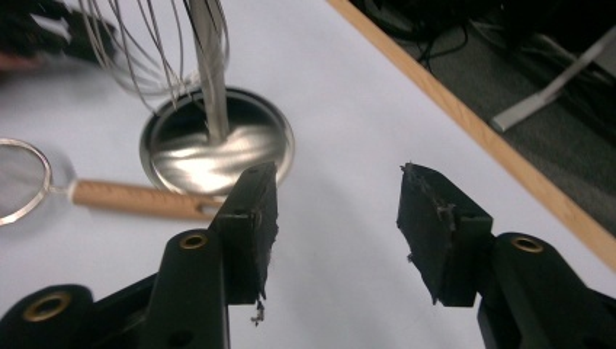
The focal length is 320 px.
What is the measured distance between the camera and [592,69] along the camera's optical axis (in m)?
1.570

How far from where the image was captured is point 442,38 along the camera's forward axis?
1.619 meters

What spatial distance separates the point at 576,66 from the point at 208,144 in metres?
1.596

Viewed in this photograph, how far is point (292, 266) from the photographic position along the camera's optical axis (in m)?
0.267

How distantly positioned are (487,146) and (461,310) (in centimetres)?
21.7

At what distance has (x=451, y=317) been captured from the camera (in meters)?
0.267

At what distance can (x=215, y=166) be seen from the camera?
29.5 centimetres

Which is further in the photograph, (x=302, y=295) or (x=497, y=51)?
(x=497, y=51)

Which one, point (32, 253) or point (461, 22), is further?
point (461, 22)

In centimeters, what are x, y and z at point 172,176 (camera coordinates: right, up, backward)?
(-12.2, -0.2, -28.5)

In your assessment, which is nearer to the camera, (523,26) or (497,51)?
(523,26)

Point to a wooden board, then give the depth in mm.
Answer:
(465,124), 408 mm

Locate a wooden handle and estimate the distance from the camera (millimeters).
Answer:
(137, 199), 252 millimeters

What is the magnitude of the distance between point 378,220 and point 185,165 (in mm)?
189

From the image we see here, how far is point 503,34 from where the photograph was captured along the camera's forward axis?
1699 mm

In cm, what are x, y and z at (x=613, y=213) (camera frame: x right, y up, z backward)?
(117.9, -15.0, -121.0)

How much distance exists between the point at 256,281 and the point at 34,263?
0.830ft

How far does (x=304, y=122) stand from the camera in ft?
1.140

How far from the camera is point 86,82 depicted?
1.071ft
